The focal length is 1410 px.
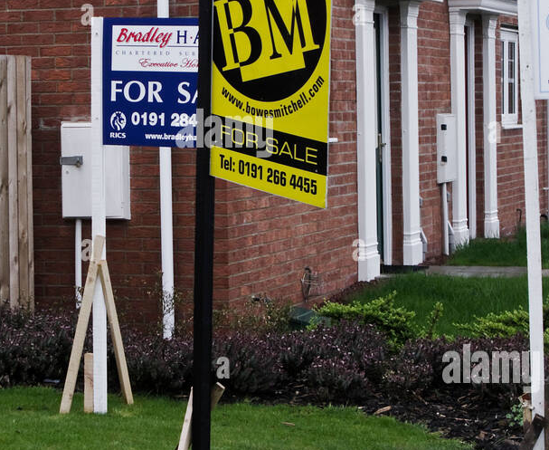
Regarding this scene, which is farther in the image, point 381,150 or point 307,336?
point 381,150

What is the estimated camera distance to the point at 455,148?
53.5ft

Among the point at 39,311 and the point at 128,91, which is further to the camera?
the point at 39,311

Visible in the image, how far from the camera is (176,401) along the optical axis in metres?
9.12

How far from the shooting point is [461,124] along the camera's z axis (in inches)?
653

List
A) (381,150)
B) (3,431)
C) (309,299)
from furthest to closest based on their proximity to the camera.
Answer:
1. (381,150)
2. (309,299)
3. (3,431)

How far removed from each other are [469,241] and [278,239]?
6.03m

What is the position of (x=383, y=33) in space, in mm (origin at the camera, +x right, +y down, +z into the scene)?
(1155, -2024, 14849)

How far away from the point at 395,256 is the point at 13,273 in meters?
5.56

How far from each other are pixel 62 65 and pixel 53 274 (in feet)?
5.55

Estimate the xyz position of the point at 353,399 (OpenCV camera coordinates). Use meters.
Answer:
(0.51, 1.13, 9.15)

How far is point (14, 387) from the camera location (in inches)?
374

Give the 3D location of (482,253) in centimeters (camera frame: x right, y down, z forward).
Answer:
(239, 33, 1627)

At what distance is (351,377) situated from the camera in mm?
9141

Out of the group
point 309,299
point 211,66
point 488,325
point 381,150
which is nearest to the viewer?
point 211,66

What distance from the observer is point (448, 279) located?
45.0 feet

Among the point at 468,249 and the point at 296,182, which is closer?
the point at 296,182

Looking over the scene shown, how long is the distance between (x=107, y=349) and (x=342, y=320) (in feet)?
6.39

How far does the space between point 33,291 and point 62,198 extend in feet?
2.58

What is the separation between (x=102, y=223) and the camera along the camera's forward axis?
8.64 meters

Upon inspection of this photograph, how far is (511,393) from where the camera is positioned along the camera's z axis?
8644mm

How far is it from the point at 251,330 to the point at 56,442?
3.19 m

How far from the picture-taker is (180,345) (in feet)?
31.6
